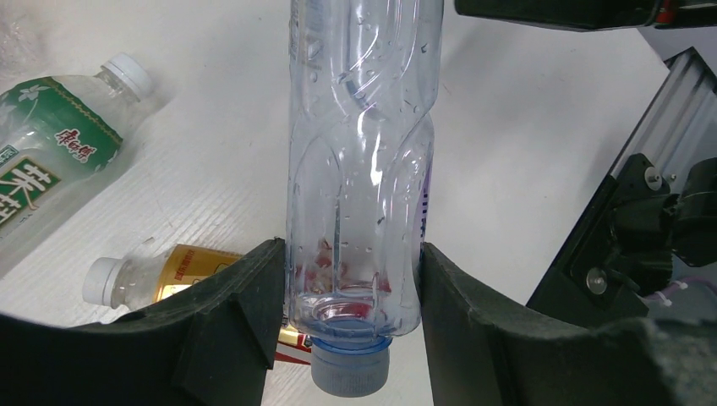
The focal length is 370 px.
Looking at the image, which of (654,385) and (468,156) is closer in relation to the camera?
(654,385)

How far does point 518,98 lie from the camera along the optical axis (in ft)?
1.35

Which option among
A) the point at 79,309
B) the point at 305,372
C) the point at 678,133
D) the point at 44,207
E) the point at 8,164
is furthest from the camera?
the point at 678,133

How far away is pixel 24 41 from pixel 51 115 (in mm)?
108

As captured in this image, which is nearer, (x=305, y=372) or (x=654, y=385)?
(x=654, y=385)

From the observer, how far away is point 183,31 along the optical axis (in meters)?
0.30

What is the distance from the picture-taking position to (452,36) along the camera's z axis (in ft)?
1.29

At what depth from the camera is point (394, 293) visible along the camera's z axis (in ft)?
0.40

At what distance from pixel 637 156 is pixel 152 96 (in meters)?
0.54

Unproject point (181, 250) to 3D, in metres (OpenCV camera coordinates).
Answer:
(-0.120, 0.029, 0.240)

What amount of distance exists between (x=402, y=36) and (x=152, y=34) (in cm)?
27.2

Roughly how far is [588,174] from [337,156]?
16.58 inches

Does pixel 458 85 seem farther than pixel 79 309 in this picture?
Yes

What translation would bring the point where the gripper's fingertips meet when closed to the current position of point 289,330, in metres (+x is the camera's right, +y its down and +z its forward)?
(-0.043, 0.063, 0.088)

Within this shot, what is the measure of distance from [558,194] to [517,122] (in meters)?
0.10

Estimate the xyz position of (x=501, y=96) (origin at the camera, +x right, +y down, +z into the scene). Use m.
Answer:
(0.153, -0.123, 0.405)

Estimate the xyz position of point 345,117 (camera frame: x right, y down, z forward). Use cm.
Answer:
(-0.6, -2.8, 11.6)

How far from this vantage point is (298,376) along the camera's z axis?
29.9 centimetres

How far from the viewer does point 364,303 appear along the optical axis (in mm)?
121

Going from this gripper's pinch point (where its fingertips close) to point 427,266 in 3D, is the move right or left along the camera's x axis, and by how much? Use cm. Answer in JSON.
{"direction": "right", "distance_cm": 2.6}

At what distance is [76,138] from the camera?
0.723 feet

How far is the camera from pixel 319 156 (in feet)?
0.39

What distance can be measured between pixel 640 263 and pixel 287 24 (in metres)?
0.47

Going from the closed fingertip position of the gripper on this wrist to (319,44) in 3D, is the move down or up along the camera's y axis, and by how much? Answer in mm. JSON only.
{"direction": "up", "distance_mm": 68}

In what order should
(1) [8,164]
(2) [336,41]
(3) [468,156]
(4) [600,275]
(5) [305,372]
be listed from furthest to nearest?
1. (4) [600,275]
2. (3) [468,156]
3. (5) [305,372]
4. (1) [8,164]
5. (2) [336,41]

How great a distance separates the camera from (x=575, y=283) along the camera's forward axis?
0.40 meters

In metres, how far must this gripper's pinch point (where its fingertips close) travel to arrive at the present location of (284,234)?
0.17
